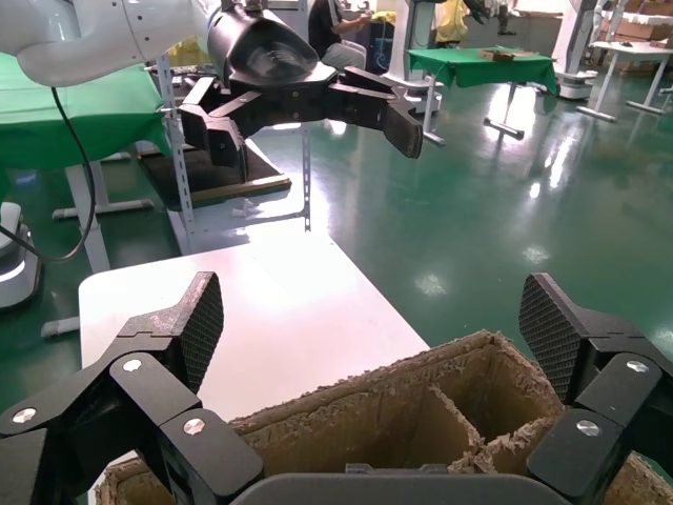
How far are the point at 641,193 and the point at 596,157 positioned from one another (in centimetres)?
67.2

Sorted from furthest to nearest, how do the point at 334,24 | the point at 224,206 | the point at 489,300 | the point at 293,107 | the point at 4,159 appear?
the point at 334,24, the point at 489,300, the point at 224,206, the point at 4,159, the point at 293,107

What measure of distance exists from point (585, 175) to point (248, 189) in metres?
2.799

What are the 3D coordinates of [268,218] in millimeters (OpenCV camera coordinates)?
(-267, -135, 1821)

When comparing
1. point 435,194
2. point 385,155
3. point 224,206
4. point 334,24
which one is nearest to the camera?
point 224,206

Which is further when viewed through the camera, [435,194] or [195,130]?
[435,194]

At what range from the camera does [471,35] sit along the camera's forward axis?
612.2 centimetres

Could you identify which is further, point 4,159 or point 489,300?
point 489,300

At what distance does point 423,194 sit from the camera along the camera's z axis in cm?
315.7

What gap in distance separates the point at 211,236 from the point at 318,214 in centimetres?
120.2

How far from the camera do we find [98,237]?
62.43 inches

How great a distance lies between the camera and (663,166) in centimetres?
370.3

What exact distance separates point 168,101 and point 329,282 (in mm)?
852

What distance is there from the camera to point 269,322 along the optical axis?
36.03 inches

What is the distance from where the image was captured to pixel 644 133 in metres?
4.424

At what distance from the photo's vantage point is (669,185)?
340.5cm

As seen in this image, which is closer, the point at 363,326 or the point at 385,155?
the point at 363,326

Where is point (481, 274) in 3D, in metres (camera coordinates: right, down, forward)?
(0.747, 0.112, 2.361)

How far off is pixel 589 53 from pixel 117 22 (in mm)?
6979

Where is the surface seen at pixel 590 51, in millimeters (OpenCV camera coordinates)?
(3345, -2653, 5985)

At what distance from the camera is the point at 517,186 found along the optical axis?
329.1 cm

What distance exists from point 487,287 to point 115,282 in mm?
1782

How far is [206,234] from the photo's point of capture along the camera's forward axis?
174.9cm
